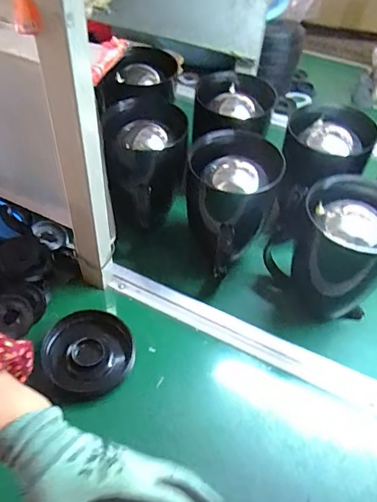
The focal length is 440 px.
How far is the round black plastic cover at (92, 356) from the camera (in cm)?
59.5
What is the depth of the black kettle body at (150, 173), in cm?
69.1
